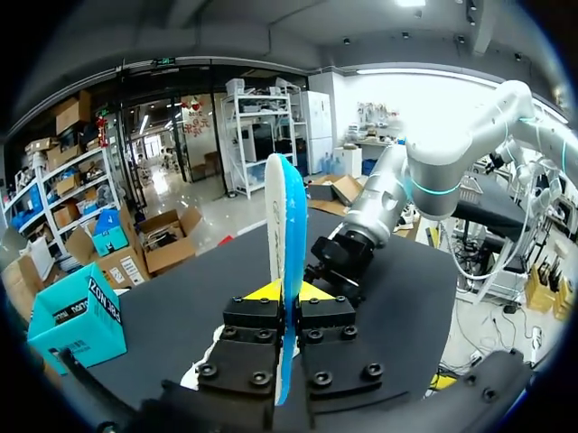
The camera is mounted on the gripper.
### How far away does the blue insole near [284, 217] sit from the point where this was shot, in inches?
Around 3.4in

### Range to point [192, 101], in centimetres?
Around 247.5cm

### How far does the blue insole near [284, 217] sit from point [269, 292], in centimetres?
Around 4.2cm

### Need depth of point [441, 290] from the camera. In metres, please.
Around 0.330m

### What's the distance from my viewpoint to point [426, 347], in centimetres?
Around 22.0cm

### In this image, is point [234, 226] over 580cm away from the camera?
No

